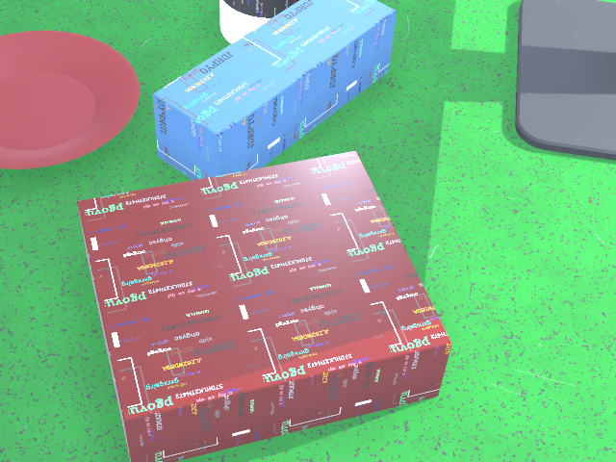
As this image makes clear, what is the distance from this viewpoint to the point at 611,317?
691mm

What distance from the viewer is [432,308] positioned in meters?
0.612

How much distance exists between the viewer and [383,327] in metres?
0.600

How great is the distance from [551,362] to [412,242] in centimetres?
13.8

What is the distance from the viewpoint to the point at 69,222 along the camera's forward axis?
2.384ft

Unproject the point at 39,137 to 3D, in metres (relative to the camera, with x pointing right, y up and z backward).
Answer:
(-0.216, 0.075, -0.782)

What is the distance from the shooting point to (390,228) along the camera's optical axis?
0.656 m

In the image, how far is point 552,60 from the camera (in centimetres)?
87.3

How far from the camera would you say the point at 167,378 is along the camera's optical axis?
1.861 ft

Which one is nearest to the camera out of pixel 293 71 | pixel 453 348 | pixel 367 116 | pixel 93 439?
pixel 93 439

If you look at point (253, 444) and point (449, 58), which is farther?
point (449, 58)

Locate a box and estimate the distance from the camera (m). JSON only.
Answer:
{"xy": [257, 306], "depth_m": 0.606}

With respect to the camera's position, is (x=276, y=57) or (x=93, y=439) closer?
(x=93, y=439)

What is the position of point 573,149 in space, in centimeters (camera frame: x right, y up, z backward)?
(21.8, 6.7, -79.9)

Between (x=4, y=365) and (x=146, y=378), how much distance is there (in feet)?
0.421

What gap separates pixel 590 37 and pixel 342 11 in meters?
0.249

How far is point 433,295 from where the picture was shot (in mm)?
696

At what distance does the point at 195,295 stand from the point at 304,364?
0.084m
